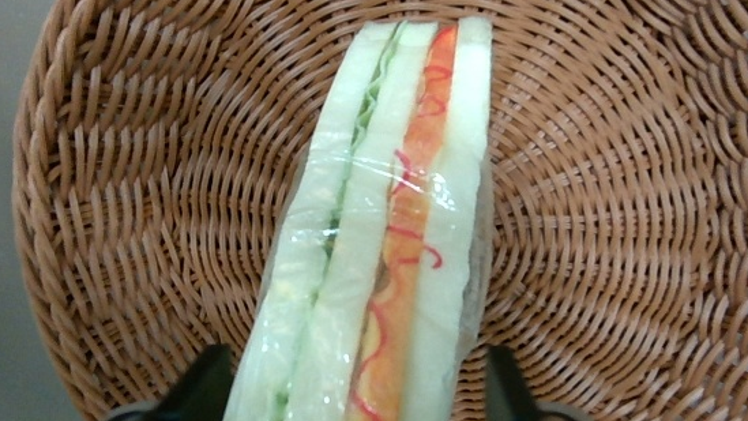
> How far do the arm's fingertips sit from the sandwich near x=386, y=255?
My estimate: 2.0in.
